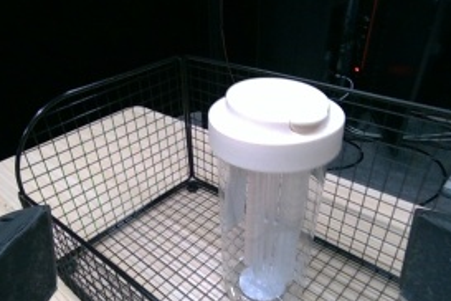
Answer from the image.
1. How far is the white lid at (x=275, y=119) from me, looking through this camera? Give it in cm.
19.8 cm.
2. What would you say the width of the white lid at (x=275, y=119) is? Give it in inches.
3.0 in.
